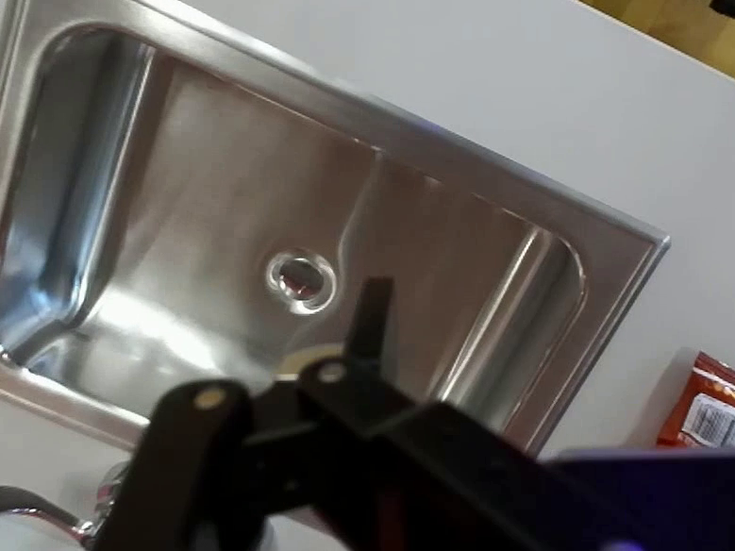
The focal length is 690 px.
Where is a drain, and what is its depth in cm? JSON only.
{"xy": [300, 278], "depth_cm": 65.0}
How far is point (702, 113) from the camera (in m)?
0.457
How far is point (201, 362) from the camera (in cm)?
66.0
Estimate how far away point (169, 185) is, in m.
0.615
